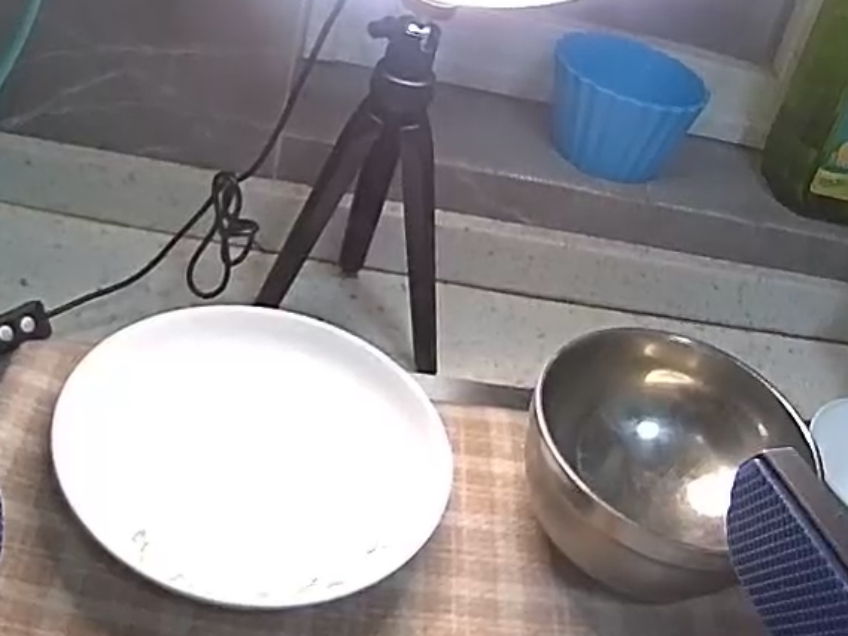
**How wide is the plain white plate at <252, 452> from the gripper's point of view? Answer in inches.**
approximately 7.1 inches

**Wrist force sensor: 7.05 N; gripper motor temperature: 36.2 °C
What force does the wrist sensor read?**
The wrist force sensor reads 7.05 N.

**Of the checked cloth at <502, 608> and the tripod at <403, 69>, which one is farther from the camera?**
the tripod

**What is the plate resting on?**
a brown checked cloth

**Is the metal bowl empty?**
Yes, the metal bowl is empty.

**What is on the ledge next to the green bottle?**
a blue ridged cup

